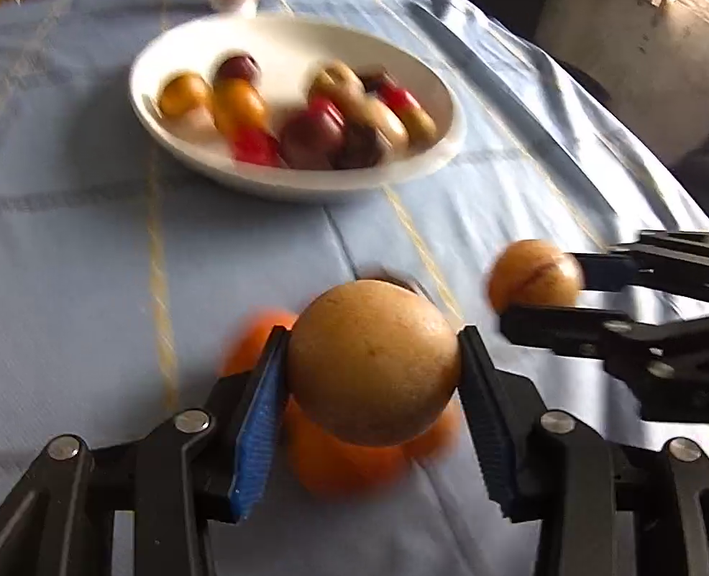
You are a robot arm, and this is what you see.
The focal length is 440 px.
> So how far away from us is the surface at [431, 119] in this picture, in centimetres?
33.2 centimetres
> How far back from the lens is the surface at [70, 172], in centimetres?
24.8 centimetres
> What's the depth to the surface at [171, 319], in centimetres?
21.0 centimetres
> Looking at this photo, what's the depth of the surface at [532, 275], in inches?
6.6 inches
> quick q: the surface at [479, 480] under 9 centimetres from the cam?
no
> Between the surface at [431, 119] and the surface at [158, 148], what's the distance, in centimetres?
21.1 centimetres
